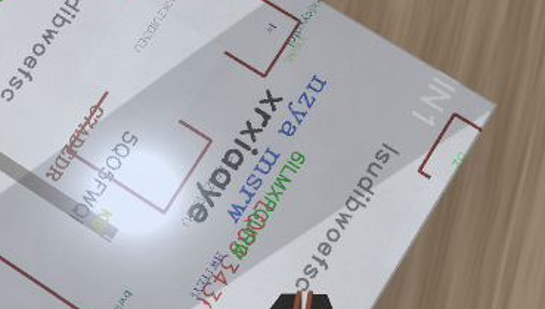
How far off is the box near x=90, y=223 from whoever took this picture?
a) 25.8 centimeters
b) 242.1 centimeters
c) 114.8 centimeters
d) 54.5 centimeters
a
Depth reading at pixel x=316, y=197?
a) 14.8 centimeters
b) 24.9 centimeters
b
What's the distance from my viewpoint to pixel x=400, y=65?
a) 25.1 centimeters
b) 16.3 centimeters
a
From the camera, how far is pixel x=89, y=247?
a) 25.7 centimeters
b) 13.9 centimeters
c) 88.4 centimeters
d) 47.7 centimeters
a
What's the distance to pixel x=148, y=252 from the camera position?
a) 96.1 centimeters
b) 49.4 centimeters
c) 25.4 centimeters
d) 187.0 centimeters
c
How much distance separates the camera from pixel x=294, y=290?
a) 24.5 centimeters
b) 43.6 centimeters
a
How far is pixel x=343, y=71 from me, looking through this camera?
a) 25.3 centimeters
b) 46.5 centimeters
a
